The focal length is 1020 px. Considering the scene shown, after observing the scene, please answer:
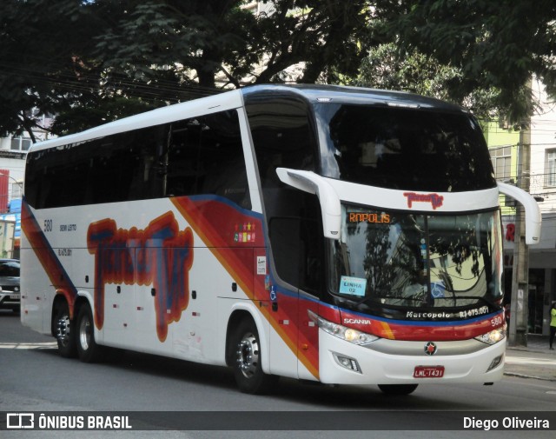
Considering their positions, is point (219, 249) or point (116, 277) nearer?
point (219, 249)

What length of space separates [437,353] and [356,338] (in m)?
1.00

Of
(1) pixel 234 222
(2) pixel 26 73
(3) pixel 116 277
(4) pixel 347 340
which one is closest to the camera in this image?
(4) pixel 347 340

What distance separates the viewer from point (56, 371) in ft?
53.7

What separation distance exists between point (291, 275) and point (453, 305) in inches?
80.3

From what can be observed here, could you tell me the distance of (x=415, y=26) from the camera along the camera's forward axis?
16.6m

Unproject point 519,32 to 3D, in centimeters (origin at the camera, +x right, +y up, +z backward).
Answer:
(346, 267, -1463)

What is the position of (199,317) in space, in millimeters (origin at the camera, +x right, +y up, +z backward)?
(-1144, -1429, -14875)

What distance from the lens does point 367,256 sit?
472 inches

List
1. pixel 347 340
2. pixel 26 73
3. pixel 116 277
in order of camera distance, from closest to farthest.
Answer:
1. pixel 347 340
2. pixel 116 277
3. pixel 26 73

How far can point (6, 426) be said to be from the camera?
33.6 feet

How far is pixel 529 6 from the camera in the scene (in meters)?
14.4

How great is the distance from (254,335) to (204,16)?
46.2 feet

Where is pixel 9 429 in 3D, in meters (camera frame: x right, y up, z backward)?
(-2.65, -2.06, -10.08)

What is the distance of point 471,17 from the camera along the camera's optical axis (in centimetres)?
1584

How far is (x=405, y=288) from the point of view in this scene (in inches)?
472

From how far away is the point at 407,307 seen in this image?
11.9 metres

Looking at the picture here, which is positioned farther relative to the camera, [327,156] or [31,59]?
[31,59]

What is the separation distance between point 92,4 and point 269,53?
243 inches

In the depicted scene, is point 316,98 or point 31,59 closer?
point 316,98

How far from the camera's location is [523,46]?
14.9 m

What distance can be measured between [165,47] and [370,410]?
14.0 metres

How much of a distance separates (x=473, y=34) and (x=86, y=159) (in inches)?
294
